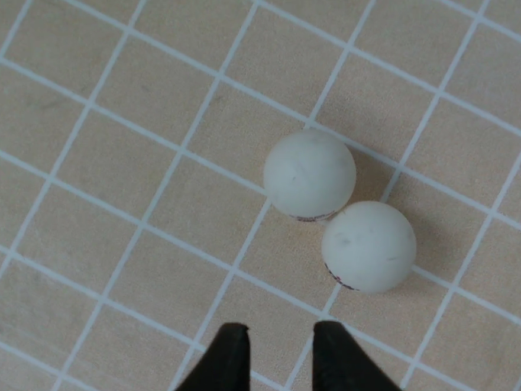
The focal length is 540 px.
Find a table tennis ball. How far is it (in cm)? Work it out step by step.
Location: (368, 247)
Edge pixels: (323, 235), (414, 258)
Size in pixels = √((414 − 323)² + (258 − 235)²) = 94 px
Actual size ≈ 3.8 cm
Depth = focal length × actual size ÷ size in pixels = 540 × 3.8 ÷ 94 = 21.8 cm
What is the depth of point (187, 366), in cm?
25.1
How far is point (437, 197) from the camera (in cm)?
25.2
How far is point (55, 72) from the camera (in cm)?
25.1
